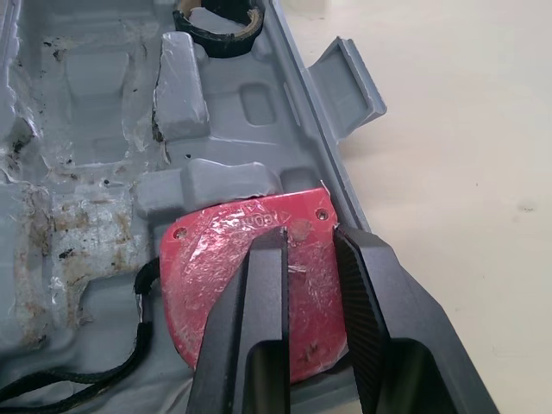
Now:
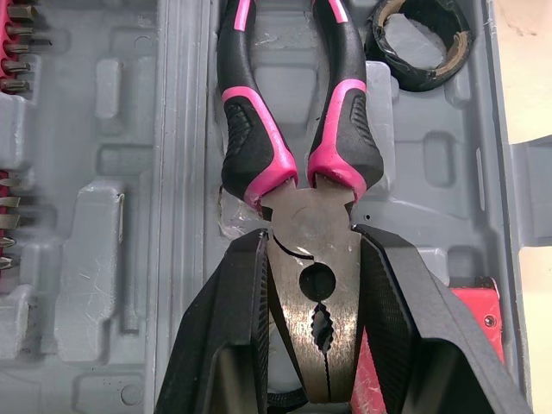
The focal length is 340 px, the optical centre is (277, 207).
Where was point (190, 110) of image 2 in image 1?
out of view
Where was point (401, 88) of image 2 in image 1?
[211, 56]
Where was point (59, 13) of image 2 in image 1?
out of view
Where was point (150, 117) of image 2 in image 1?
out of view
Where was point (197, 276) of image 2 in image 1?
out of view
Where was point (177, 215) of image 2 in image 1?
out of view
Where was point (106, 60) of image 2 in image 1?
out of view
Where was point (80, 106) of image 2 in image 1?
out of view
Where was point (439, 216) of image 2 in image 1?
[265, 146]
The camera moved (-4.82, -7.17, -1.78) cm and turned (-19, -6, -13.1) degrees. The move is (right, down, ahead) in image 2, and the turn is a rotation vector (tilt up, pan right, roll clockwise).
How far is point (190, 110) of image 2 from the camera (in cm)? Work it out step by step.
Match in image 1: out of view, so can't triangulate
Depth ~ 13.2 cm
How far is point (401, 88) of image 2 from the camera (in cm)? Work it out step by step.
Match in image 1: (211, 56)
Lens distortion: small
Without the rotation = (211, 56) rotated by (19, 6, 13.1) degrees = (295, -116)
Shift in y = -116 - 88 = -204 px
Pixels from centre = -116 - 207 = -323 px
Depth = (focal length * move down - pixels from centre * move ahead) / shift = (340 * (-7.17) - (-323) * (-1.78)) / (-204) = (-2437.8 - 574.94) / (-204) = -3012.74 / (-204) = 14.8 cm
